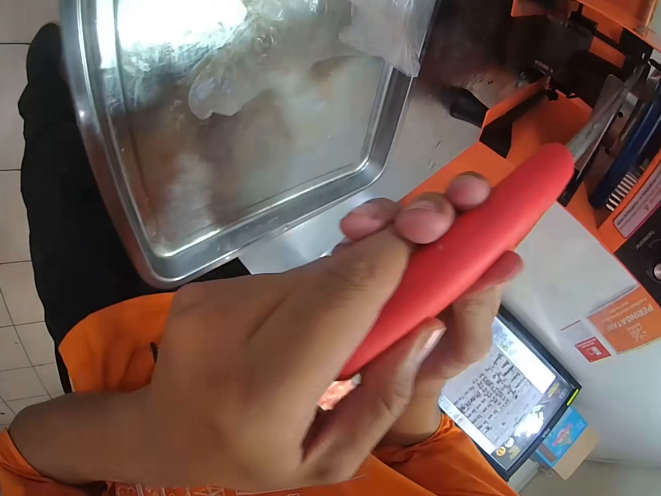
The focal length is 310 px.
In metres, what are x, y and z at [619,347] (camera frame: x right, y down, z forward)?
(0.921, 0.341, 0.640)

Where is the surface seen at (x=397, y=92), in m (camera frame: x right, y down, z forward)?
(0.059, -0.138, 0.250)

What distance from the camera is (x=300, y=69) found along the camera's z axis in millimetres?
173

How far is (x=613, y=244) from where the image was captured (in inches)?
8.77

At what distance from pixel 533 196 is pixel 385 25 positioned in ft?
0.430

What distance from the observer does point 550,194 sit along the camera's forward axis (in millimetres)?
100

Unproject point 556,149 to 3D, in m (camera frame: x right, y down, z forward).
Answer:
(0.095, -0.041, 0.102)

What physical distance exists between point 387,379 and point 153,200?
16.5 centimetres

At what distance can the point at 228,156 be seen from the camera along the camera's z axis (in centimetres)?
18.8

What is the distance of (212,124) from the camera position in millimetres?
166

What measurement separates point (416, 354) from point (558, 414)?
4.379 ft

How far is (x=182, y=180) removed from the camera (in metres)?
0.177

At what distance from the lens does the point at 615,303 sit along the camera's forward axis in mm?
598

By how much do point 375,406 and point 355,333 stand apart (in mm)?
30

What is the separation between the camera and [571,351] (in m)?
0.878

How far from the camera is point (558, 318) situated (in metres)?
0.910
